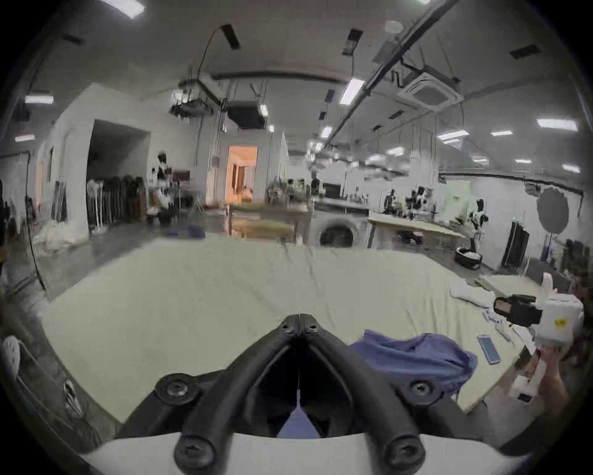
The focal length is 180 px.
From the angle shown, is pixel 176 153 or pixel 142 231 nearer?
pixel 142 231

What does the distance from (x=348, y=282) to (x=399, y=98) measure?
25.477 ft

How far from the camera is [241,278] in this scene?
65.6 cm

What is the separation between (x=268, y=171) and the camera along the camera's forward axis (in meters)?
6.169

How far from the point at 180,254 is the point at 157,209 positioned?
320.6cm

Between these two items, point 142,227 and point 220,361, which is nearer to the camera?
point 220,361

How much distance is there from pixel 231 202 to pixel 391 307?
1656mm

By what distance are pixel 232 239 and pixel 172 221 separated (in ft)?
9.906

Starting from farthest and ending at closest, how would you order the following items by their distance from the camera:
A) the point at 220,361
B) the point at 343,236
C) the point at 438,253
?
the point at 438,253, the point at 343,236, the point at 220,361

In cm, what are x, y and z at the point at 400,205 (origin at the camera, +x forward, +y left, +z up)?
(614.7, -412.0, 128.0)

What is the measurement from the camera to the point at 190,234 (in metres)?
0.959

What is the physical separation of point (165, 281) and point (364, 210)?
1699mm

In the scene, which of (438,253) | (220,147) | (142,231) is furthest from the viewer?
(220,147)

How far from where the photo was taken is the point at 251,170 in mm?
6252

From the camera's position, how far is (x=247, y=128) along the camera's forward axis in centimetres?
560.8

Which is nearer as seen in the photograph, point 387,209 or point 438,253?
point 438,253

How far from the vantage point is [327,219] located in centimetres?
168.1

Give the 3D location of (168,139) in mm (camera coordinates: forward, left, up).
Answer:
(3834, 3865, 2989)

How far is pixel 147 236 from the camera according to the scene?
2.333 m

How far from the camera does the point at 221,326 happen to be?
41.1cm

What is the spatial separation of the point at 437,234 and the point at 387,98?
656.5cm

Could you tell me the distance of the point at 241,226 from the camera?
1994mm

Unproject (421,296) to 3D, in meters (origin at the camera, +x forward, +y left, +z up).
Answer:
(0.649, -0.571, -0.268)
